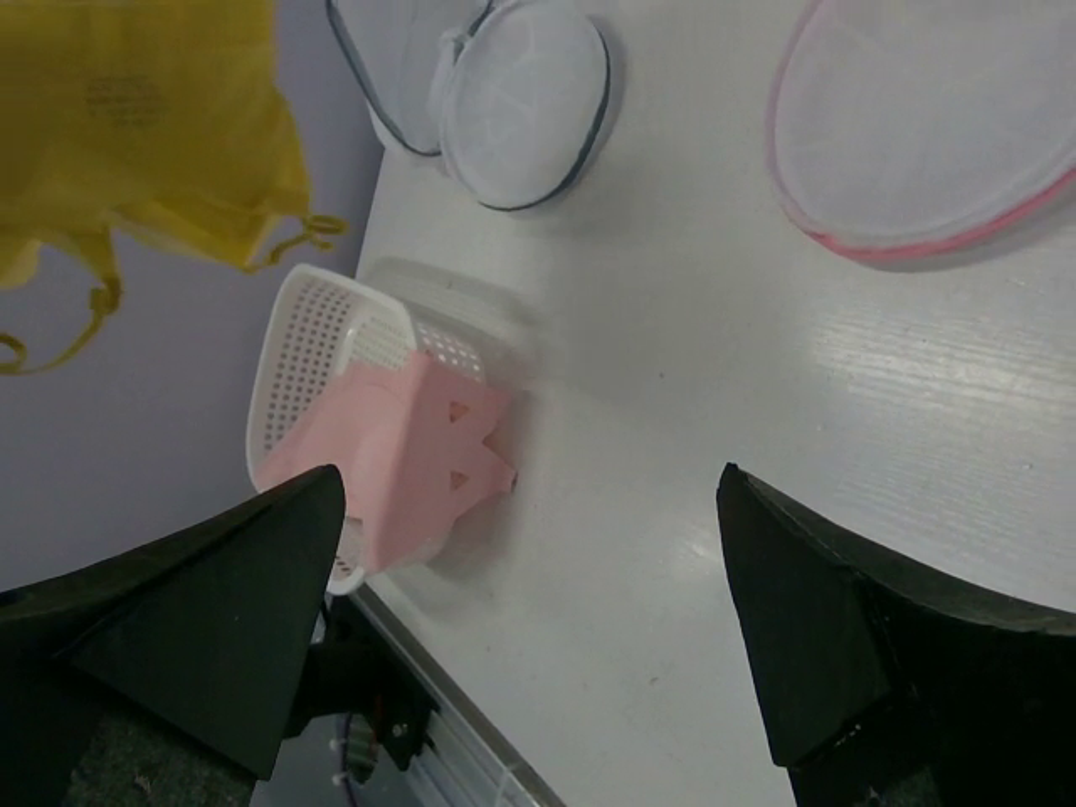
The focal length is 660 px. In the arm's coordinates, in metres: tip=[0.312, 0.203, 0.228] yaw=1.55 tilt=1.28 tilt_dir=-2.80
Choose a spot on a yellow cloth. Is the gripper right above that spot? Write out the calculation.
Yellow cloth: at (147, 126)
Where the gripper would land: (923, 519)
Gap right in the picture ~ -0.164 m
Gap up in the picture ~ 0.152 m
Picture right, in the arm's axes = (cos(yaw), sin(yaw)) = (cos(1.55), sin(1.55)) = (0.021, 1.000)
Picture up, in the arm's axes = (-sin(yaw), cos(yaw)) = (-1.000, 0.021)
Move = gap right * picture right + gap up * picture up = -0.164 * (0.021, 1.000) + 0.152 * (-1.000, 0.021) = (-0.155, -0.161) m
Goal = tip + move = (0.312, 0.203) + (-0.155, -0.161) = (0.157, 0.042) m
Length of the move = sqrt((-0.155)**2 + (-0.161)**2) = 0.223 m
Lined up (within 0.02 m)? 0.223 >= 0.02, so no
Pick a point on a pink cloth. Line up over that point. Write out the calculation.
Pink cloth: at (400, 432)
Where the gripper would land: (923, 519)
Gap right in the picture ~ -0.298 m
Gap up in the picture ~ 0.069 m
Picture right, in the arm's axes = (cos(yaw), sin(yaw)) = (cos(1.55), sin(1.55)) = (0.021, 1.000)
Picture up, in the arm's axes = (-sin(yaw), cos(yaw)) = (-1.000, 0.021)
Move = gap right * picture right + gap up * picture up = -0.298 * (0.021, 1.000) + 0.069 * (-1.000, 0.021) = (-0.075, -0.297) m
Goal = tip + move = (0.312, 0.203) + (-0.075, -0.297) = (0.237, -0.094) m
Length of the move = sqrt((-0.075)**2 + (-0.297)**2) = 0.306 m
Lined up to begin with (within 0.02 m)? 0.306 >= 0.02, so no
